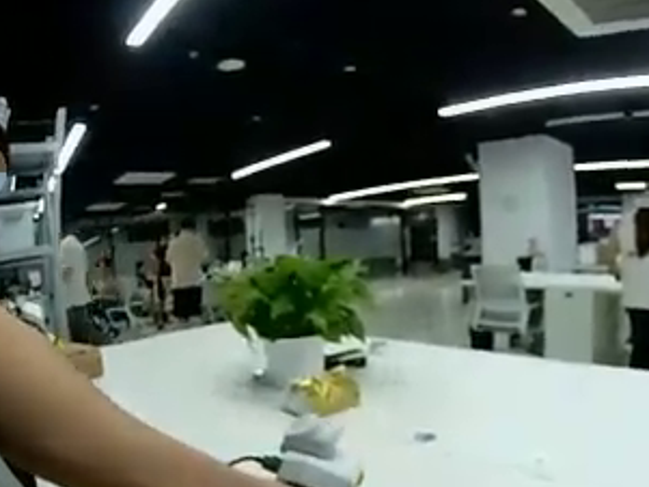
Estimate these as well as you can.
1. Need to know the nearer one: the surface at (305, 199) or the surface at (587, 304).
surface at (587, 304)
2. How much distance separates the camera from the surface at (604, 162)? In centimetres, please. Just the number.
518
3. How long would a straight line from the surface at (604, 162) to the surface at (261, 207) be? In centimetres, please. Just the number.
447
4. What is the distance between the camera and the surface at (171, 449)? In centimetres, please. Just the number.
29
